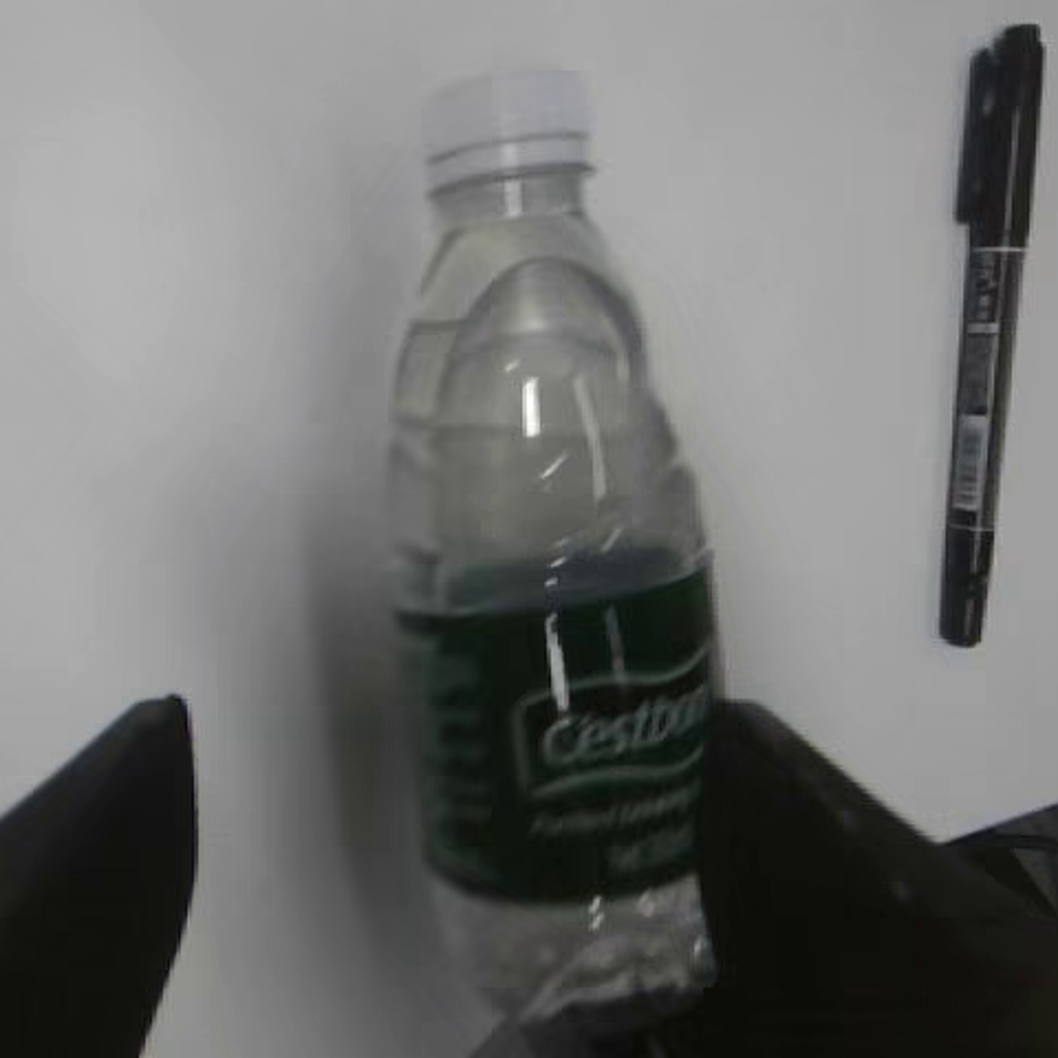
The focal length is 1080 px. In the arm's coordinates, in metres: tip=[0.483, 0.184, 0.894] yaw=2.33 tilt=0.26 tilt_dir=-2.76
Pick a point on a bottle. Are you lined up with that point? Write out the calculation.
Bottle: at (549, 836)
Spot straight below the gripper: (381, 561)
Offset right in the image ≈ 0.026 m
Offset up in the image ≈ -0.038 m
Image right, in the arm's axes = (cos(yaw), sin(yaw)) = (cos(2.33), sin(2.33)) = (-0.688, 0.725)
Image up, in the arm's axes = (-sin(yaw), cos(yaw)) = (-0.725, -0.688)
Move = offset right × image right + offset up × image up = 0.026 × (-0.688, 0.725) + (-0.038) × (-0.725, -0.688) = (0.010, 0.045) m
Target = tip + move = (0.483, 0.184) + (0.010, 0.045) = (0.493, 0.229) m
Length of the move = √(0.010² + 0.045²) = 0.046 m
Lined up (within 0.02 m)? 0.046 ≥ 0.02, so no
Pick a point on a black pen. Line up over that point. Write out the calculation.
Black pen: at (1006, 76)
Spot straight below the gripper: (381, 561)
Offset right in the image ≈ 0.136 m
Offset up in the image ≈ 0.105 m
Image right, in the arm's axes = (cos(yaw), sin(yaw)) = (cos(2.33), sin(2.33)) = (-0.688, 0.725)
Image up, in the arm's axes = (-sin(yaw), cos(yaw)) = (-0.725, -0.688)
Move = offset right × image right + offset up × image up = 0.136 × (-0.688, 0.725) + 0.105 × (-0.725, -0.688) = (-0.170, 0.026) m
Target = tip + move = (0.483, 0.184) + (-0.170, 0.026) = (0.313, 0.210) m
Length of the move = √((-0.170)² + 0.026²) = 0.172 m
Lined up already (within 0.02 m)? 0.172 ≥ 0.02, so no
